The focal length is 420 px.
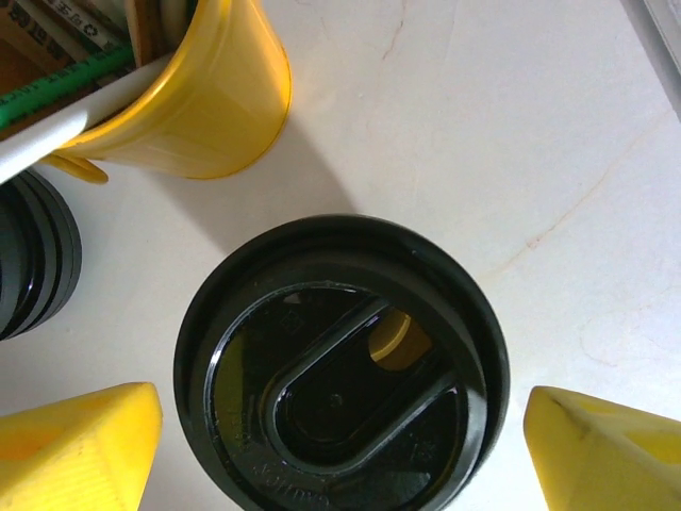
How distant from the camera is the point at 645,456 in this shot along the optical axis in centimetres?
6.2

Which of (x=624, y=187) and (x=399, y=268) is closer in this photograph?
(x=399, y=268)

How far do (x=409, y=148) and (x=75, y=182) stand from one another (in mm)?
175

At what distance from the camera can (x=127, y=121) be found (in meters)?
0.103

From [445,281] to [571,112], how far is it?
15.4 cm

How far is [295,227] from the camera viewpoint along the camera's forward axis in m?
0.104

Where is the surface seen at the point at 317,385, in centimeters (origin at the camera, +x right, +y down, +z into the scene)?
(-0.5, 3.1, 10.0)

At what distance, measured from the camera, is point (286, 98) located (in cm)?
20.3

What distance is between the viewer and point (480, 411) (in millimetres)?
95

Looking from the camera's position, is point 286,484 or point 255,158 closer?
point 286,484

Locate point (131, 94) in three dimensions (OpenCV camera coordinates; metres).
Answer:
(-0.056, -0.043, 0.111)

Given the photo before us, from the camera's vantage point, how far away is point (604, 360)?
0.214 m

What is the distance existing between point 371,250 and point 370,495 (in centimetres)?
5.9

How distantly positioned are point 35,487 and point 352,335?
6.1 centimetres

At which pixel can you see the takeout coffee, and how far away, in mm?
[341,373], 99 mm

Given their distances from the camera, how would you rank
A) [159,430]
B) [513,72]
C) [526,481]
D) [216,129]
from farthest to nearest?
[526,481]
[513,72]
[216,129]
[159,430]

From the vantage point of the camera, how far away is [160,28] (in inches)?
4.61

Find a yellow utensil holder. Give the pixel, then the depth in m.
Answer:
(202, 96), 0.123 m

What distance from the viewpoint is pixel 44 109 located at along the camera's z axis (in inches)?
4.49
